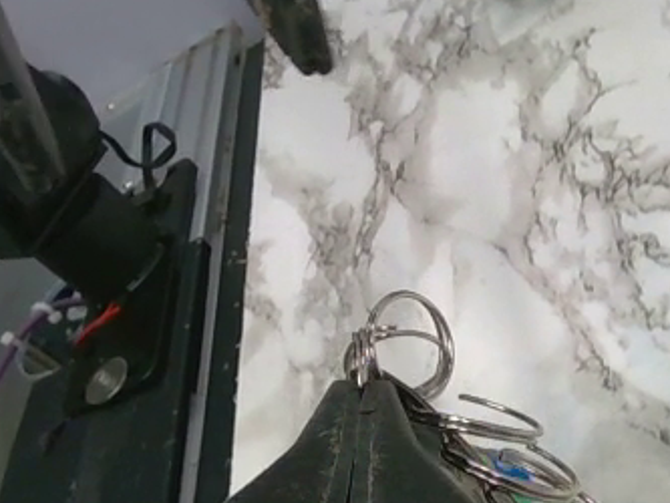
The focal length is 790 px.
Operator: Judging from the image, how far is the spot at (636, 71) from the spot at (542, 41) in centimetres? A rough figure will do. Leave out the unit.
Robot: 7
Operator: Give me the range from the camera to the spot at (252, 262). (Unit: centimetres) A rough figure will do. Leave out the unit.
Robot: 45
Operator: is the spot at (542, 41) more distant from the lens than the spot at (15, 266)
Robot: no
Operator: please estimate depth for the spot at (206, 349)
(Unit: centimetres) A rough figure will do. Leave out the unit.
Robot: 43
Operator: How far is the spot at (260, 232) to the spot at (371, 272) in centimetres? A rough figure will do. Leave out the unit.
Robot: 10
Operator: Seen from the camera, which is farther off, the spot at (260, 232) or the spot at (636, 71)?
Robot: spot at (260, 232)
Operator: For the log: distance between the spot at (252, 262) and the spot at (15, 266) in centimetres? A rough figure will do. Leave out the unit.
Robot: 27
Operator: what is distance of the spot at (371, 272) to the camera
(Unit: centimetres) A rough figure will do. Leave out the unit.
Robot: 38
